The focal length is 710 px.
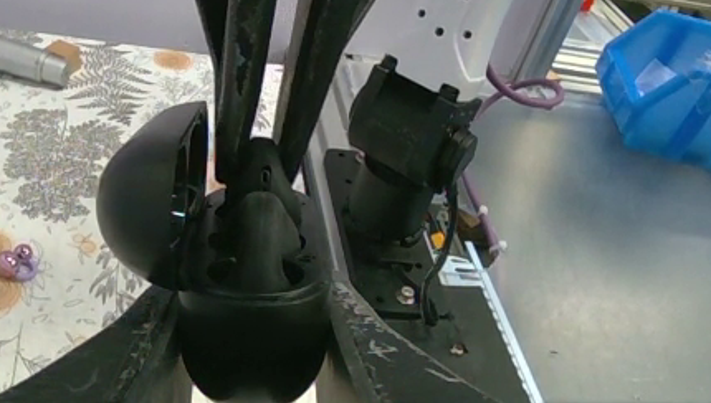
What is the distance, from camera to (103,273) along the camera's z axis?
48.7cm

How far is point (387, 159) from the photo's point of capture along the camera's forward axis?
0.522m

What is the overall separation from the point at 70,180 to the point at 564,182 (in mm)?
477

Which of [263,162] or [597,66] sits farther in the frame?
[597,66]

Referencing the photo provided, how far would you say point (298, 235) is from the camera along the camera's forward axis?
4.74 inches

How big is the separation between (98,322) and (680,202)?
0.596m

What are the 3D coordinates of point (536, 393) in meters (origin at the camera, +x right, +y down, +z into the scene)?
(0.122, 0.132, 0.508)

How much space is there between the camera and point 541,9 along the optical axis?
0.854 metres

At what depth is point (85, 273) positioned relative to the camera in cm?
48.2

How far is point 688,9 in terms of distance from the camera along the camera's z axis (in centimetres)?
134.3

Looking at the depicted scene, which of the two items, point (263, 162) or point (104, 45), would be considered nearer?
point (263, 162)

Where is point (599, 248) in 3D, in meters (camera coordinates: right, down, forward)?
(0.215, 0.042, 0.668)

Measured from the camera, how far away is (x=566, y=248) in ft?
2.146

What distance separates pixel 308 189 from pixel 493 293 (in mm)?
179

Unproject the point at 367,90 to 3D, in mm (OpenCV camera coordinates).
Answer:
(7, -79, 511)

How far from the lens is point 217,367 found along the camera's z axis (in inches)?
4.03

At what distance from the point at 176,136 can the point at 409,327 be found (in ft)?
1.376

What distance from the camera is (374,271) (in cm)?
55.0

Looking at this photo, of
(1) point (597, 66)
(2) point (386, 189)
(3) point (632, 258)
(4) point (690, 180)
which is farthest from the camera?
(1) point (597, 66)

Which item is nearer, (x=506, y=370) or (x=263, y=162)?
(x=263, y=162)

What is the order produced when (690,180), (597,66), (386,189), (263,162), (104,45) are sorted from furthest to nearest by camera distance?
(597,66), (690,180), (104,45), (386,189), (263,162)

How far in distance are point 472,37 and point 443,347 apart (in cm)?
21.5

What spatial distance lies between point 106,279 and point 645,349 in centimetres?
41.0
